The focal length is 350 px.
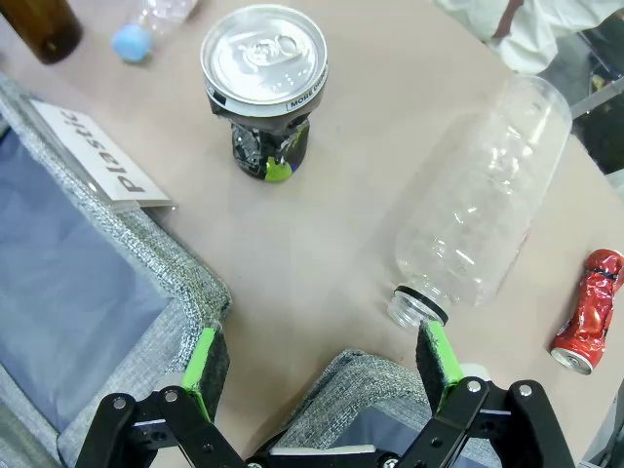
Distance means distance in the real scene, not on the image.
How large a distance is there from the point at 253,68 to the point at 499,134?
0.254m

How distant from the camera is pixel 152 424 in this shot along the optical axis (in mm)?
83

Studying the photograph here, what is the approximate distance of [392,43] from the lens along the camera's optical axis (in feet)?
0.957

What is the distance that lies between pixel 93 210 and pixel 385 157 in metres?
0.215

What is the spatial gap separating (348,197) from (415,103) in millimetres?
110

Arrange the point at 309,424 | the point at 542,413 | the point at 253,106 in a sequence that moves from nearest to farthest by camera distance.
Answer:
the point at 542,413
the point at 253,106
the point at 309,424

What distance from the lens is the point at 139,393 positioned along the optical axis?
0.215m

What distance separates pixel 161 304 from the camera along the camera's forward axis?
0.744ft

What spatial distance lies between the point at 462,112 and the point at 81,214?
0.335 m

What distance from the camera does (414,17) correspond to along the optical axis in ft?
0.987

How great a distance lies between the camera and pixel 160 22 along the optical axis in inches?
10.37

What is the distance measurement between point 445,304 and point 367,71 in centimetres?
20.8

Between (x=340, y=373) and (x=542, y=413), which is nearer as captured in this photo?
(x=542, y=413)

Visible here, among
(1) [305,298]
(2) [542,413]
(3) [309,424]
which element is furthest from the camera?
(1) [305,298]

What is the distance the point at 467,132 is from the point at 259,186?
192 mm

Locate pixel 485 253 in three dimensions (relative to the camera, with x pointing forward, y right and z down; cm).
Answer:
(27.8, 14.7, 1.1)

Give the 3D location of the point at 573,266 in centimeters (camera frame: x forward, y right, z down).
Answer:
(29.4, 26.8, 2.6)

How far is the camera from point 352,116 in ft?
0.905

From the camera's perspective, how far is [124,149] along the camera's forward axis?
247 millimetres

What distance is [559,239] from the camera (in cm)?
29.4

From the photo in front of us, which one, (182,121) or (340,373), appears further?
(182,121)

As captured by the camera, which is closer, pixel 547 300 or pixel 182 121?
pixel 182 121

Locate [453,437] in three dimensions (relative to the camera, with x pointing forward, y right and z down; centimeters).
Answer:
(7.2, 3.4, 4.8)
